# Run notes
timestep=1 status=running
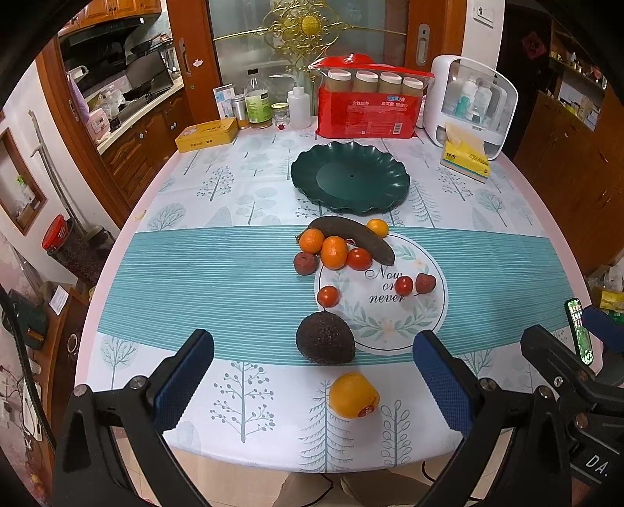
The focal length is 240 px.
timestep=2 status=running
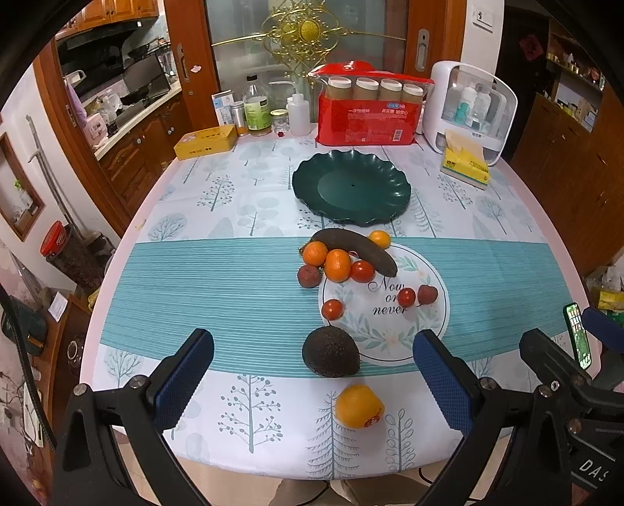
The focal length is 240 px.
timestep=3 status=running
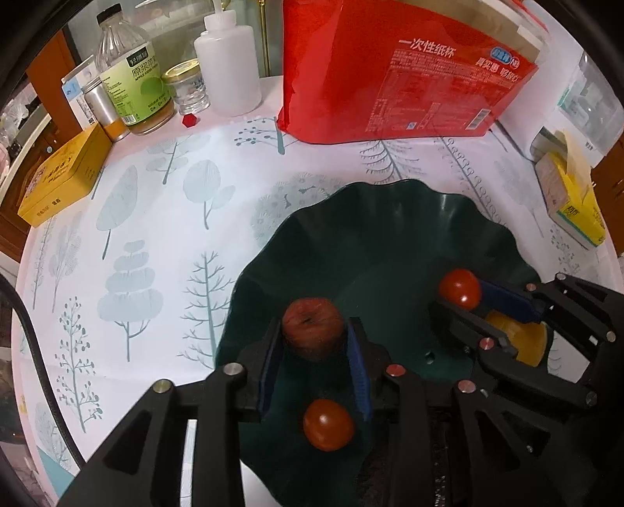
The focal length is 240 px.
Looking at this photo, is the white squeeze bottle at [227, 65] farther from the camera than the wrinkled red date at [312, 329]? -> Yes.
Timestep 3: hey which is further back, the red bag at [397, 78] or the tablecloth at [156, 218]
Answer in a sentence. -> It's the tablecloth.
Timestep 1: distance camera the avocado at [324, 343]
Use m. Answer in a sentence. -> It's roughly 0.244 m from the lens.
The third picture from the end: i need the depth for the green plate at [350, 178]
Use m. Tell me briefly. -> Maybe 0.467 m.
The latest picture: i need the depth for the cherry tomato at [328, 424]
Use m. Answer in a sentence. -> It's 0.099 m away.
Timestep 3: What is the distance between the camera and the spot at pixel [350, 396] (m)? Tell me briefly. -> Looks like 0.124 m.
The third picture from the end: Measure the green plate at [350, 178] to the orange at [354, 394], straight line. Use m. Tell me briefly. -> Roughly 0.400 m.
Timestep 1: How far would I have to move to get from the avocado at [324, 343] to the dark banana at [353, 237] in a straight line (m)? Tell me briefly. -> About 0.175 m, straight-line.
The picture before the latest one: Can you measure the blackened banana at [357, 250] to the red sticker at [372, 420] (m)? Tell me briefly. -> Close to 0.239 m.
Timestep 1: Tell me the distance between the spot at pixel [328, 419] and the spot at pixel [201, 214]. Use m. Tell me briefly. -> Roughly 0.418 m.
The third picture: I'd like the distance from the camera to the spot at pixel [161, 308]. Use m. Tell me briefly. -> 0.146 m from the camera.
